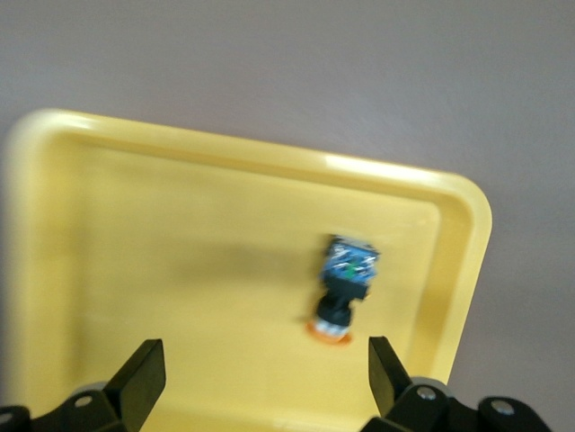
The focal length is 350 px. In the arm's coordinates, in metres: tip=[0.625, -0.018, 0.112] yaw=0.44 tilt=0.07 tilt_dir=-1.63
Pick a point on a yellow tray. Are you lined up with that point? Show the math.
Yellow tray: at (184, 238)
Going straight down, the gripper lands at: (279, 266)
Gap right in the picture ≈ -0.075 m
Gap up in the picture ≈ 0.023 m
Picture right, in the arm's axes = (cos(yaw), sin(yaw)) = (cos(0.44), sin(0.44)) = (0.905, 0.426)
Picture up, in the arm's axes = (-sin(yaw), cos(yaw)) = (-0.426, 0.905)
Move = gap right · picture right + gap up · picture up = -0.075 · (0.905, 0.426) + 0.023 · (-0.426, 0.905) = (-0.078, -0.011) m
Target = tip + move = (0.625, -0.018) + (-0.078, -0.011) = (0.547, -0.029) m
Length of the move = √((-0.078)² + (-0.011)²) = 0.079 m
Lined up (within 0.02 m)? 0.079 ≥ 0.02, so no
